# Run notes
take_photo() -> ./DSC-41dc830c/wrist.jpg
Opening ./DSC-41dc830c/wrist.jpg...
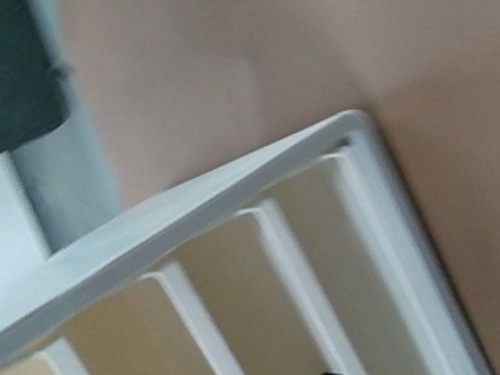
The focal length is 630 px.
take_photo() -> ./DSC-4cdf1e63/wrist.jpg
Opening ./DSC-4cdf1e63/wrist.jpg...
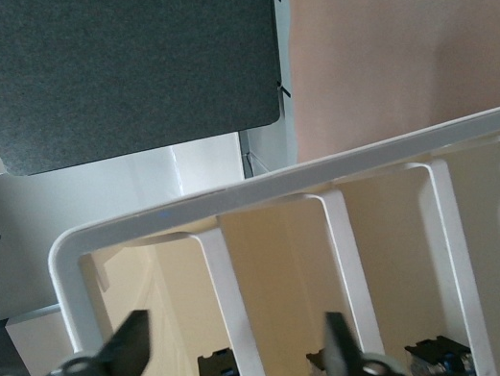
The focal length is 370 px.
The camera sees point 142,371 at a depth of 0.145 m.
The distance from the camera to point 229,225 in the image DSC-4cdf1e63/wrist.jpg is 0.205 m.
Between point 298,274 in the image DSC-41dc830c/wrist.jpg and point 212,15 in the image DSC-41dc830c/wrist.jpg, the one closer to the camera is point 298,274 in the image DSC-41dc830c/wrist.jpg.
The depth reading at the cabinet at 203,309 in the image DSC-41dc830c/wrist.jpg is 0.318 m.
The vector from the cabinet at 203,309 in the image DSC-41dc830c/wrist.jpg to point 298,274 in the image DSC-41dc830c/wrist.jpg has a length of 0.065 m.
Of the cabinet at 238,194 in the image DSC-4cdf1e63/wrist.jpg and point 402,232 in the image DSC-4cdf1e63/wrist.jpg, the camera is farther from point 402,232 in the image DSC-4cdf1e63/wrist.jpg.
